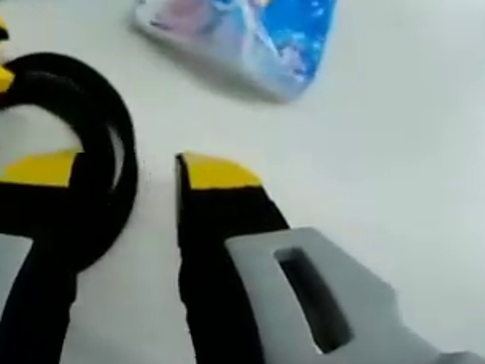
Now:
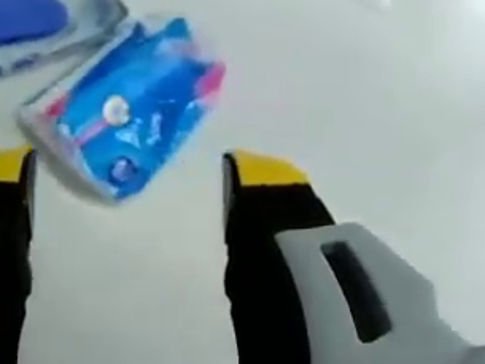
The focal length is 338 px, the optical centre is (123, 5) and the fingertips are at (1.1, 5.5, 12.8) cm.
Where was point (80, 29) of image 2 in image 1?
out of view
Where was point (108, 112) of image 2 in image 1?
out of view
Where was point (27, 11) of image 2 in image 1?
out of view
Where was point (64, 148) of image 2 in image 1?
[206, 44]
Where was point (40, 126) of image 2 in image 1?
[168, 21]
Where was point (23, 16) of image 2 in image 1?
out of view
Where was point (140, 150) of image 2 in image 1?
[301, 30]
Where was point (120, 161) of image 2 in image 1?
[283, 46]
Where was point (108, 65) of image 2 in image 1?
out of view
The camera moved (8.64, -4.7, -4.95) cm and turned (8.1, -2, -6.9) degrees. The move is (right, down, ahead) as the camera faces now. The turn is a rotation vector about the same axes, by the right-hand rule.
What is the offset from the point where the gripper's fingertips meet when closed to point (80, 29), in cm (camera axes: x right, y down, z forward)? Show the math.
Match in image 1: out of view, so can't triangulate
Depth ≈ 29.5 cm
Right of the camera = (x − centre x) × depth ÷ focal length = (80 − 123) × 29.5 ÷ 338 = -3.8 cm
Down from the camera = (y − centre y) × depth ÷ focal length = (29 − 5) × 29.5 ÷ 338 = 2.1 cm
From the fingertips = (right, down, depth) − fingertips = (-3.8, 2.1, 29.5) − (1.1, 5.5, 12.8) = (-4.9, -3.4, 16.7) cm
Between the fingers? no
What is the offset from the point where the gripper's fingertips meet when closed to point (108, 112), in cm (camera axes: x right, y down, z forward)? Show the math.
Match in image 1: out of view, so can't triangulate
Depth ≈ 21.8 cm
Right of the camera ≈ -1.0 cm
Down from the camera ≈ 7.1 cm
From the fingertips = (right, down, depth) − fingertips = (-1.0, 7.1, 21.8) − (1.1, 5.5, 12.8) = (-2.1, 1.6, 9.0) cm
Between the fingers? no
